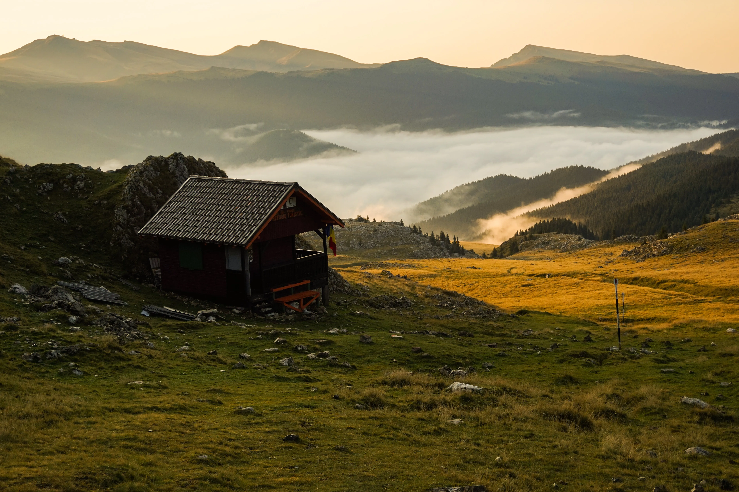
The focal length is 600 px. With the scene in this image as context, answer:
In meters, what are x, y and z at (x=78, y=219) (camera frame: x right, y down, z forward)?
(-18.68, -1.72, 38.16)

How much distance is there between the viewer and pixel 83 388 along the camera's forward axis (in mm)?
16600

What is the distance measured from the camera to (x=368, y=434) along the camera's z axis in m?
15.8

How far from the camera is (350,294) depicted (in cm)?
4466

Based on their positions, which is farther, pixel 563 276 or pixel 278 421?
pixel 563 276

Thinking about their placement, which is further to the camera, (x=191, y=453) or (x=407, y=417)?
(x=407, y=417)

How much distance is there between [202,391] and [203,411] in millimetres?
1846

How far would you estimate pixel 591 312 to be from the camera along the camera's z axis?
49.2 metres

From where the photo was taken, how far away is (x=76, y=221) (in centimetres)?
3788

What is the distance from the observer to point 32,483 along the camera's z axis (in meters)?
10.8

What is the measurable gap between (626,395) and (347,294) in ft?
84.9

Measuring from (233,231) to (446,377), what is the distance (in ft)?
47.4

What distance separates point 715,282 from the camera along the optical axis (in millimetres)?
56520

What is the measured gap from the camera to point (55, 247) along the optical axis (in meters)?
34.3

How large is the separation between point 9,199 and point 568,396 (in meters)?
34.2

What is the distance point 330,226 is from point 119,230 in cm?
1317

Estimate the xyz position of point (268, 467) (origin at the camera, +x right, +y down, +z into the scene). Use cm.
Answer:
(-222, 488, 1307)

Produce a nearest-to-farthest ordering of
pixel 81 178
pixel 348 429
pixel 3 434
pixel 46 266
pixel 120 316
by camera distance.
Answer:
1. pixel 3 434
2. pixel 348 429
3. pixel 120 316
4. pixel 46 266
5. pixel 81 178

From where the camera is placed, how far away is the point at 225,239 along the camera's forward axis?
101ft

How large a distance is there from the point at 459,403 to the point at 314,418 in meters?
5.03

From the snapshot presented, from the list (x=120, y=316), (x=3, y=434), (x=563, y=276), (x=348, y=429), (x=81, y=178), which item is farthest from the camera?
(x=563, y=276)

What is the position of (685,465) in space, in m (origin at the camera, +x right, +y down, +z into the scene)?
(7.90, 5.50, 14.93)
